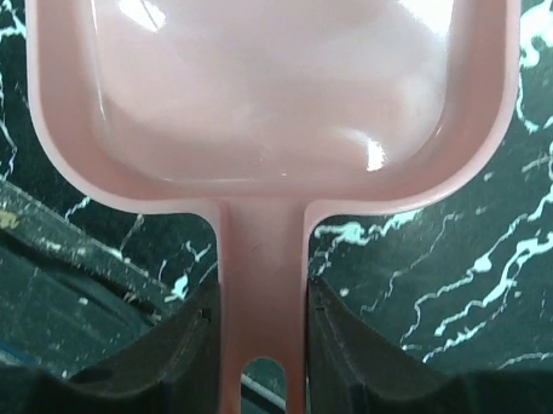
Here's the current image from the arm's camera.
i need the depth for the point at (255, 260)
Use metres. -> 0.133m
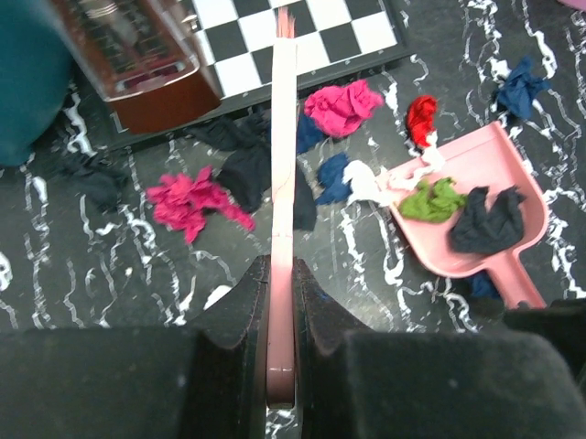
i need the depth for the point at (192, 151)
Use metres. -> 0.364m
